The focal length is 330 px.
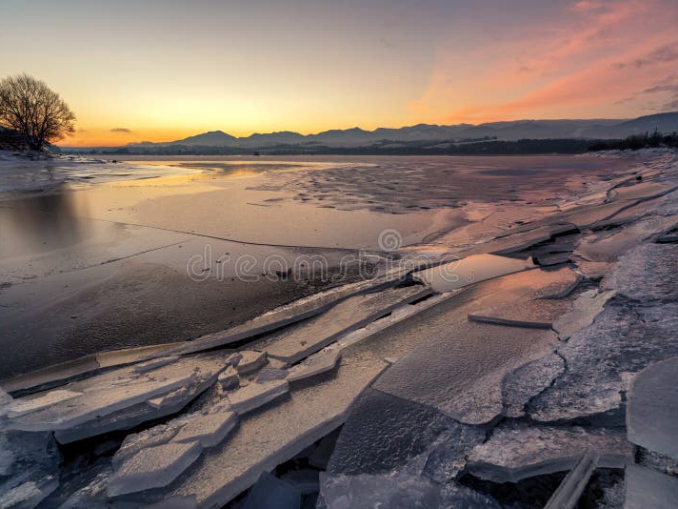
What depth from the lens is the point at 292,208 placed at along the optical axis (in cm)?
924

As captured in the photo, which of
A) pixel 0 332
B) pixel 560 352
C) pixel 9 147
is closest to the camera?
pixel 560 352

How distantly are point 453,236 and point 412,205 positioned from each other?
3.52 meters

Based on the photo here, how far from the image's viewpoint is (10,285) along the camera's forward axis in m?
3.80

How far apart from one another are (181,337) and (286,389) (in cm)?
130

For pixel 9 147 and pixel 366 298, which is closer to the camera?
pixel 366 298

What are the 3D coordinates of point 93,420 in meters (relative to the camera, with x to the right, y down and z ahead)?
(-1.41, 0.95, 1.86)

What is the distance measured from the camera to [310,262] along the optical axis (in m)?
4.79

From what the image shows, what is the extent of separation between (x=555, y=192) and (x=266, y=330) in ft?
42.2

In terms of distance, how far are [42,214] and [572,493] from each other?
36.2ft

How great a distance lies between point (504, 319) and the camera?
278 centimetres

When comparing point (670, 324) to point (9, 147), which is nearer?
point (670, 324)

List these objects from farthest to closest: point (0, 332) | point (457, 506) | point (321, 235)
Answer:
1. point (321, 235)
2. point (0, 332)
3. point (457, 506)

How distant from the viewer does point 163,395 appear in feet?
6.82

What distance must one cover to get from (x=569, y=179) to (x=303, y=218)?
49.9ft

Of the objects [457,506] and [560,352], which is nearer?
[457,506]

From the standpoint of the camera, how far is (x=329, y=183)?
1623 cm

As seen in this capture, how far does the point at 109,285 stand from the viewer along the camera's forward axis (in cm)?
386

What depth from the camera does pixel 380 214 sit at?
813 cm

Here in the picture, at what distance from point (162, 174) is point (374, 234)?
2288cm

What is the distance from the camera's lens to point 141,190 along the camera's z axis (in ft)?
46.9

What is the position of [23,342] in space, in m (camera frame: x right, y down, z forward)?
(-2.68, 0.75, 2.72)

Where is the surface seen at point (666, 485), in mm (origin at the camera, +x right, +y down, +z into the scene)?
(1149, 812, 1193)
